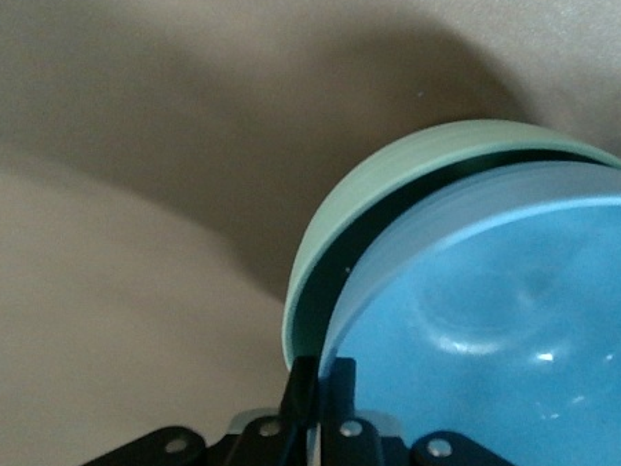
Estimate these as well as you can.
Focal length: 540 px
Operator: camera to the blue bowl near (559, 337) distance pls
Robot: Approx. 19.0 centimeters.
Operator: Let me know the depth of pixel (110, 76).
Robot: Approx. 17.7 centimeters.
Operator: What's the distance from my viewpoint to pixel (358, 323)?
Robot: Approx. 17.6 centimeters.
